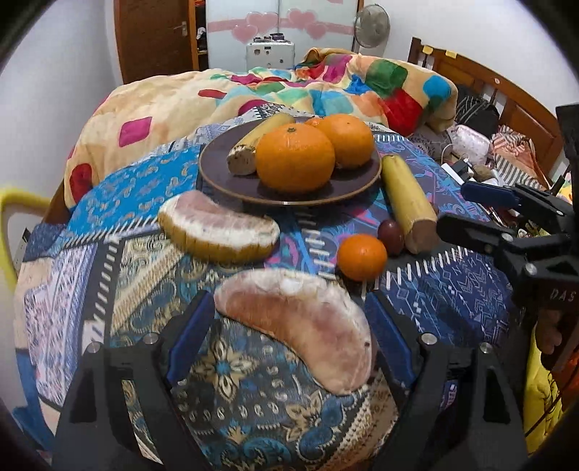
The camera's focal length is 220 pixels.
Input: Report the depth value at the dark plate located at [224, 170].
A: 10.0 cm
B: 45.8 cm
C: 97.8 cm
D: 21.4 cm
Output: D
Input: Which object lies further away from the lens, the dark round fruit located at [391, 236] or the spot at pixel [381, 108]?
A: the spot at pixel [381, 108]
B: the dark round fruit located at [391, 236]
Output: A
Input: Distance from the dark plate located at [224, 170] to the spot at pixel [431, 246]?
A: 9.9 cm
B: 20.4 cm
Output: B
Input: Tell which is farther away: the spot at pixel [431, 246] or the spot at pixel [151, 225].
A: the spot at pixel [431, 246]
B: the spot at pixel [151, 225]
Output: B
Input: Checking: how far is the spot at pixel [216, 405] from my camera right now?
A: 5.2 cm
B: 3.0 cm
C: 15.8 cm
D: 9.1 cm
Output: D
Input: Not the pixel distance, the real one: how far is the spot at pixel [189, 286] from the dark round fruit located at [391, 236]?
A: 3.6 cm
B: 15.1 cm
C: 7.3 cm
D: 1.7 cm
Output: B
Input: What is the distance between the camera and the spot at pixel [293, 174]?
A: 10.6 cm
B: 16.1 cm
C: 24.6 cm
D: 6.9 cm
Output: B
